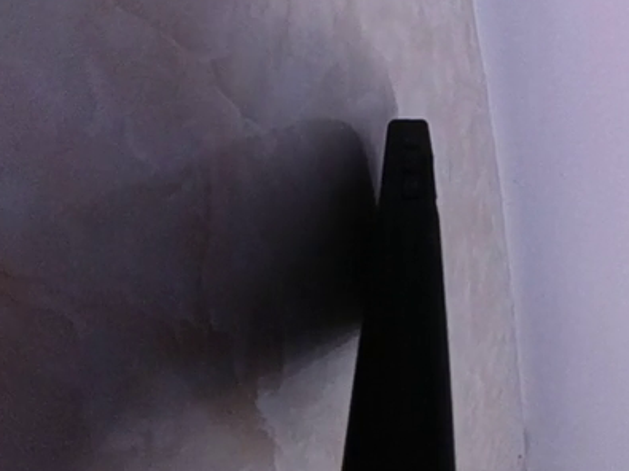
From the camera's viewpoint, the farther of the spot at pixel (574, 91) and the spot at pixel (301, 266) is the spot at pixel (574, 91).
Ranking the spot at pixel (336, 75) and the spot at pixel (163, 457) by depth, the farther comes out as the spot at pixel (336, 75).
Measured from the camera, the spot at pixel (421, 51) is 20.1 cm away.
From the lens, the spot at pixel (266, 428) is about 13.9 cm away.
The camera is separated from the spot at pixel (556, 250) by 38.4 cm.
